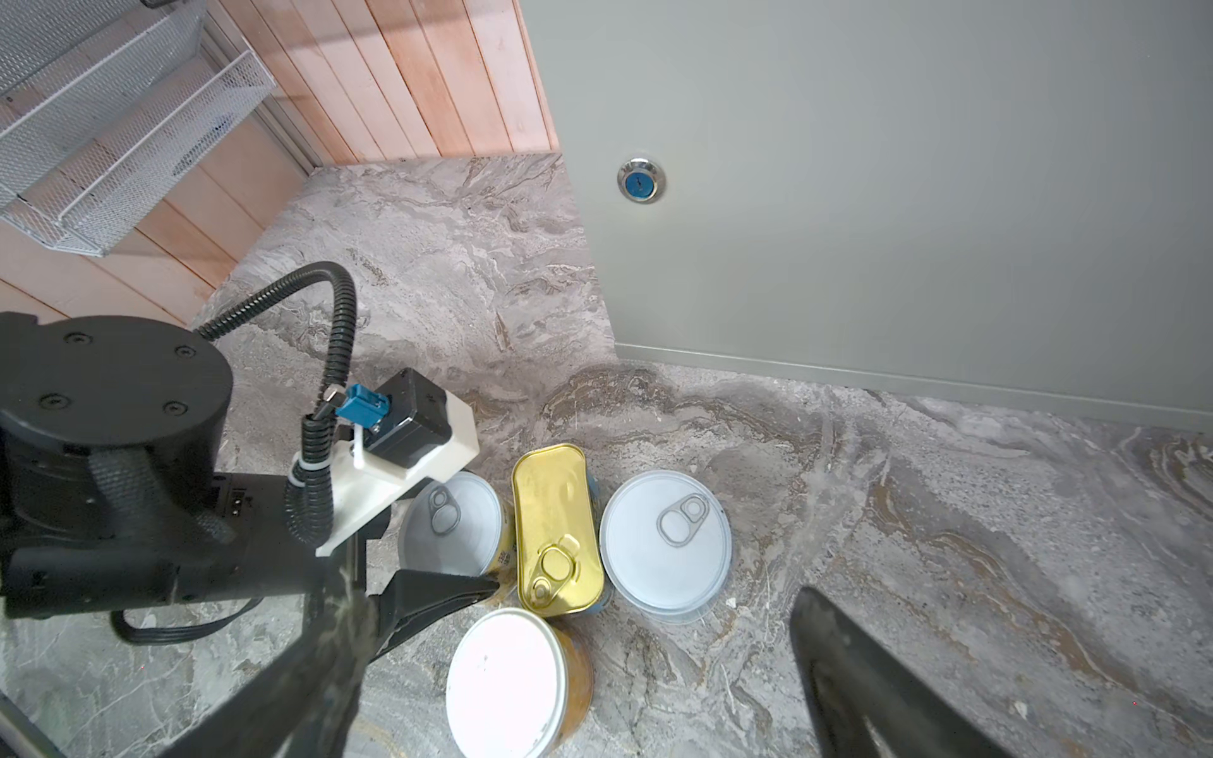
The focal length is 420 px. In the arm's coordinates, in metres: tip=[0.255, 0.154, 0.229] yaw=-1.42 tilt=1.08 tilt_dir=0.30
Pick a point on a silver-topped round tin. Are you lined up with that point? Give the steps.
Silver-topped round tin: pixel (452, 524)
Where the gripper would land if it went straight down: (667, 652)
Offset right in the image: about -0.128 m
Offset up in the image: about 0.069 m
Image right, in the arm's axes = (cos(yaw), sin(yaw)) = (cos(-1.42), sin(-1.42)) = (0.150, -0.989)
Image up, in the arm's axes = (-sin(yaw), cos(yaw)) = (0.989, 0.150)
Move = offset right * image right + offset up * image up = -0.128 * (0.150, -0.989) + 0.069 * (0.989, 0.150) = (0.049, 0.137) m
Goal = tip + move = (0.255, 0.154) + (0.049, 0.137) = (0.304, 0.291) m
Length of the move = sqrt(0.049^2 + 0.137^2) = 0.145 m
Lined up (within 0.02 m)? 0.145 >= 0.02, so no
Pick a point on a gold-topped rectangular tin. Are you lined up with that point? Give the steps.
Gold-topped rectangular tin: pixel (558, 524)
Where the gripper would land if it went straight down: (667, 652)
Offset right in the image: about -0.059 m
Offset up in the image: about 0.067 m
Image right, in the arm's axes = (cos(yaw), sin(yaw)) = (cos(-1.42), sin(-1.42)) = (0.150, -0.989)
Image up, in the arm's axes = (-sin(yaw), cos(yaw)) = (0.989, 0.150)
Move = offset right * image right + offset up * image up = -0.059 * (0.150, -0.989) + 0.067 * (0.989, 0.150) = (0.057, 0.068) m
Goal = tip + move = (0.255, 0.154) + (0.057, 0.068) = (0.312, 0.222) m
Length of the move = sqrt(0.057^2 + 0.068^2) = 0.089 m
Lined up (within 0.02 m)? 0.089 >= 0.02, so no
